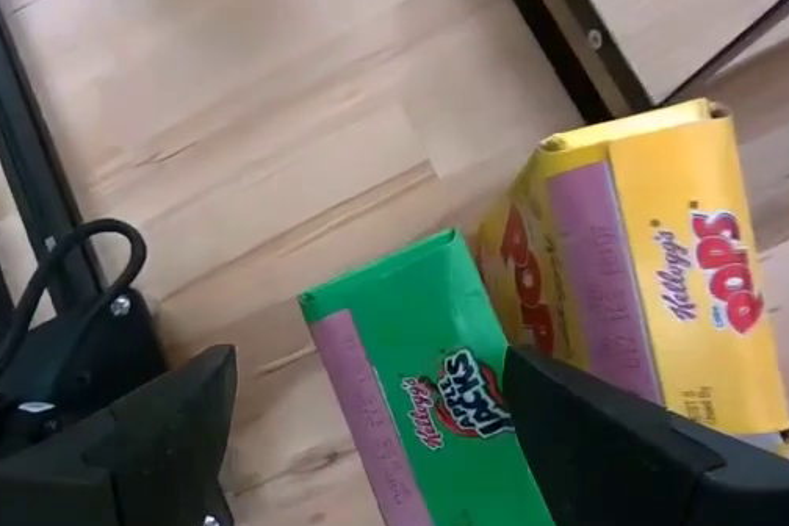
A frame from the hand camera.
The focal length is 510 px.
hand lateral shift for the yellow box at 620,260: 2.1 inches right.
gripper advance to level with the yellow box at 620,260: 0.3 inches.
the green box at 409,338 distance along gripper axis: 0.7 inches.
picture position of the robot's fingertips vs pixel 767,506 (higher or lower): Higher.
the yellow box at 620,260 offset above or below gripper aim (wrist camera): 0.9 inches up.
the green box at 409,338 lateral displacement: 0.4 inches right.
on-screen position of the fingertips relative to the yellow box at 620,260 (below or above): Below.
